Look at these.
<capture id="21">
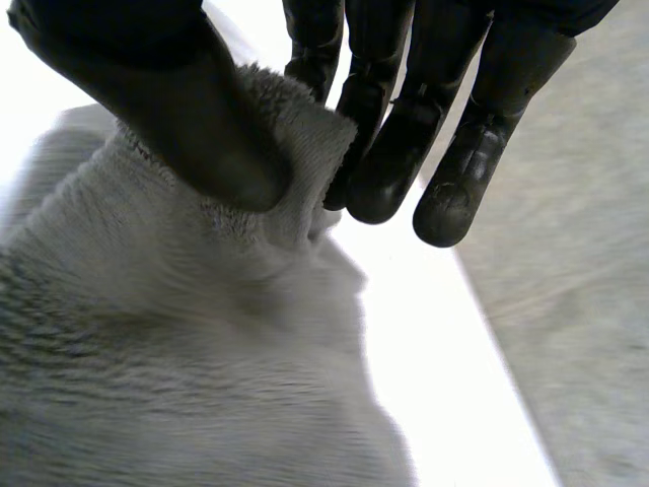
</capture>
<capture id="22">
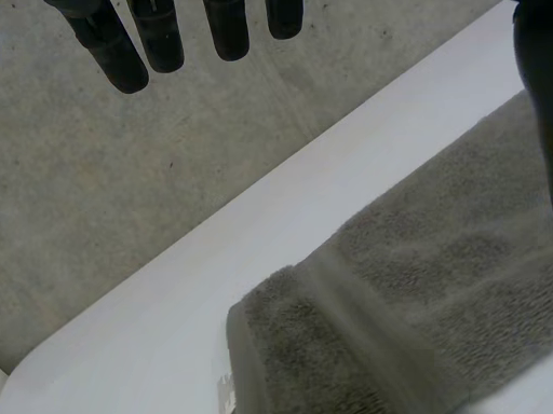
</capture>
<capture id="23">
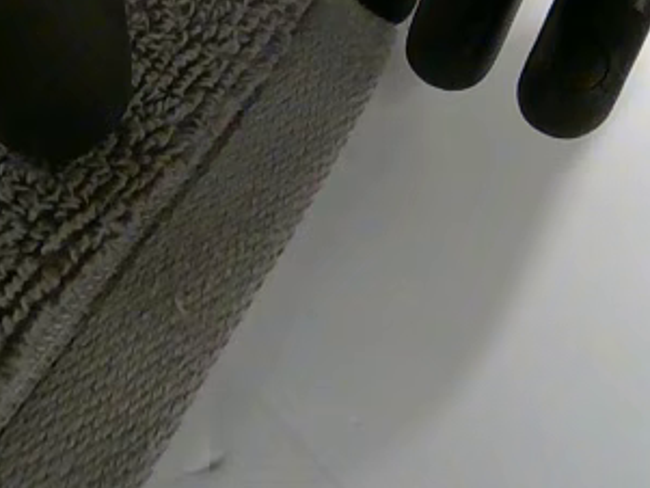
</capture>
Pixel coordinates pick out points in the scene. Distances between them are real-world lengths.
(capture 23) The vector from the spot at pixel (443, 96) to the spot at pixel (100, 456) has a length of 8.4 cm.
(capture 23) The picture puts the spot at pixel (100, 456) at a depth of 9.5 cm.
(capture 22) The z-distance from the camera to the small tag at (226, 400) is 28.7 cm.
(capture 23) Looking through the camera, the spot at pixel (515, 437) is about 11.7 cm away.
